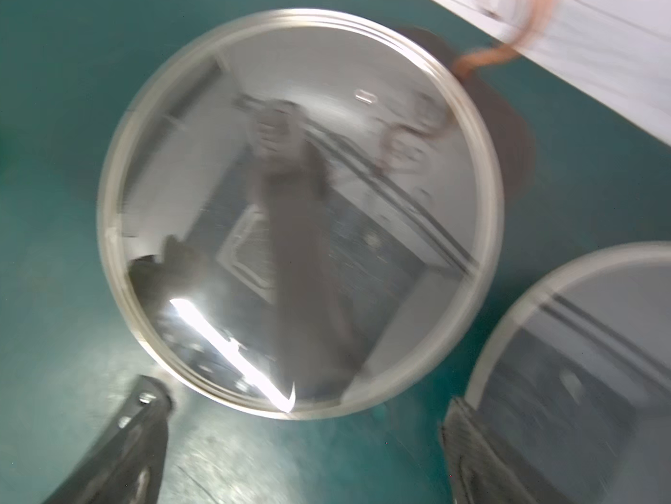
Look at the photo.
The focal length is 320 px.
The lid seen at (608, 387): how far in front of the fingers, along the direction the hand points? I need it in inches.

5.3 inches.

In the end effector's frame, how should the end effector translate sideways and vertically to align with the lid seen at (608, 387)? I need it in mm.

268 millimeters to the right, 143 millimeters down.

